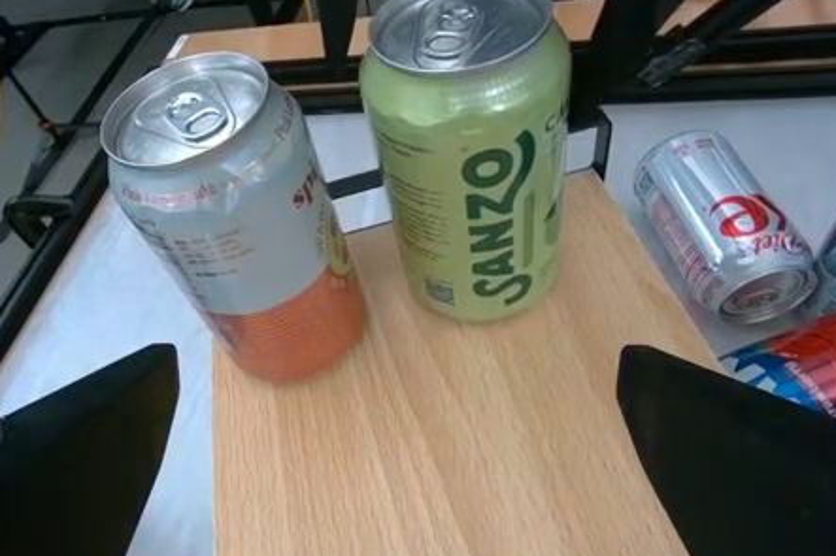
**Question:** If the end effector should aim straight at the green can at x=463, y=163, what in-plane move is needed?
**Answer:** right 0.027 m and up 0.021 m

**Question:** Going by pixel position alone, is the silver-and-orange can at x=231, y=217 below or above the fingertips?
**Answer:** above

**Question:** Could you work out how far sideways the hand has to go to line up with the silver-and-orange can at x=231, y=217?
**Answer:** left 0.042 m

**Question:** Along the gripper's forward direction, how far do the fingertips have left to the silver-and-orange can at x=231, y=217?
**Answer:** around 0.077 m

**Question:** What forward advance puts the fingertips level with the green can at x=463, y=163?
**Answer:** around 0.087 m

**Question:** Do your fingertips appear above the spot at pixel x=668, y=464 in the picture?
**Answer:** yes

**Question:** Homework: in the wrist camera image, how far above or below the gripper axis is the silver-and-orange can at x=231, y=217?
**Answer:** up 0.006 m

